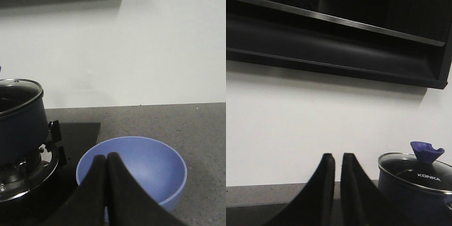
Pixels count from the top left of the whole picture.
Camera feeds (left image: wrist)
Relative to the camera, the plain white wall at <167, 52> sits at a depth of 59.7 centimetres.
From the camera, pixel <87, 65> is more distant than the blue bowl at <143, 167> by 23.1 centimetres.
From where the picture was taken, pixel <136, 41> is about 58.7 centimetres away.
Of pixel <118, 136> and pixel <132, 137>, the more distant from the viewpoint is pixel <118, 136>.
